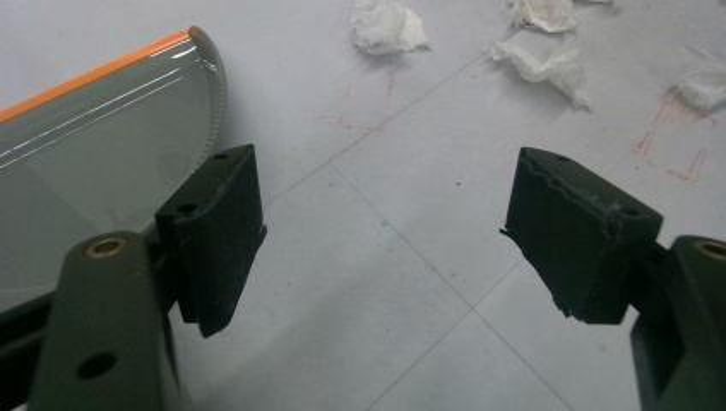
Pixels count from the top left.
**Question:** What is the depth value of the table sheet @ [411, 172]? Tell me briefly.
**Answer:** The table sheet @ [411, 172] has a depth from the camera of 17.7 cm.

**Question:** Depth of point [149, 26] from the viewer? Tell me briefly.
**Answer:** The z-distance from the camera to point [149, 26] is 23.8 cm.

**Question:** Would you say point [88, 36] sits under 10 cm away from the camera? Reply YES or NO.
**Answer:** NO

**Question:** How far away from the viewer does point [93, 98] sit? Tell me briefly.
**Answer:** Seen from the camera, point [93, 98] lies at a depth of 20.4 cm.

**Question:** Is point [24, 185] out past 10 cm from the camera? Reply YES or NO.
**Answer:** YES

